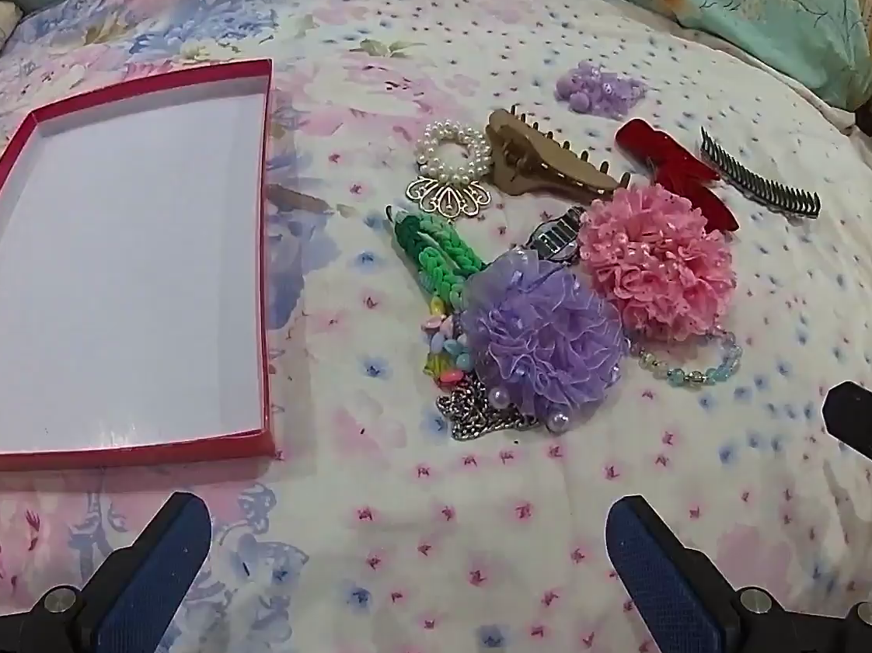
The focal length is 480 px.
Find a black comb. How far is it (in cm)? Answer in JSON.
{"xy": [795, 202], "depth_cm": 29.8}
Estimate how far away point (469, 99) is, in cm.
35.5
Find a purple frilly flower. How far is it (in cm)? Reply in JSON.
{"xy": [549, 345], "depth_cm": 20.8}
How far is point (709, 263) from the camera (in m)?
0.219
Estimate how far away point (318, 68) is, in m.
0.338
